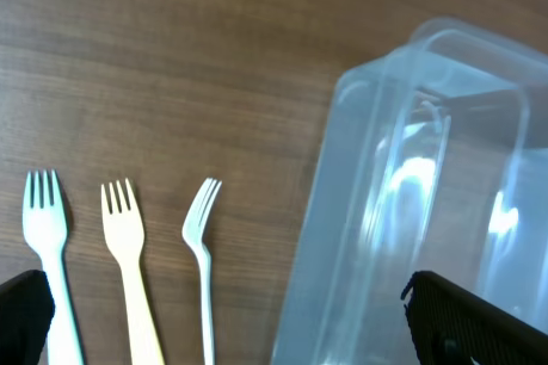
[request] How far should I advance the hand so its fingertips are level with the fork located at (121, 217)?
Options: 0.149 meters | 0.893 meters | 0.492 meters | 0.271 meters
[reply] 0.149 meters
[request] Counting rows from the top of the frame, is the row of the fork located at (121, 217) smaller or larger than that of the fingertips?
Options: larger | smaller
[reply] smaller
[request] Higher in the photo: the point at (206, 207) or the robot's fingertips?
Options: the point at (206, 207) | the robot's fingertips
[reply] the point at (206, 207)
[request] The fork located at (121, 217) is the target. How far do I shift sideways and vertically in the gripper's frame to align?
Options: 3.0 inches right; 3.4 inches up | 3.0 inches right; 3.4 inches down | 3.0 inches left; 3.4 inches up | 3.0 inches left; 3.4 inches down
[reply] 3.0 inches left; 3.4 inches down
